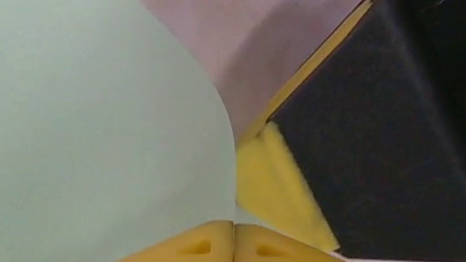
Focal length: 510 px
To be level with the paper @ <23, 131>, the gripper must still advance 47 millimetres.
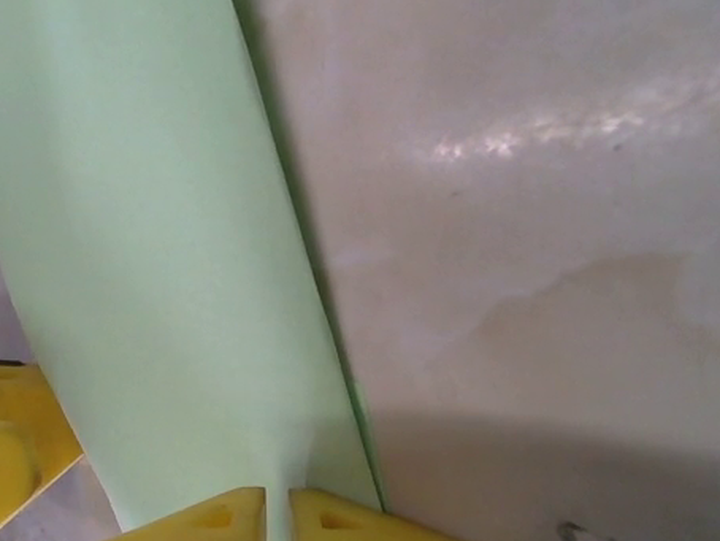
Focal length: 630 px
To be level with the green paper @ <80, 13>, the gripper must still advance 36 millimetres.
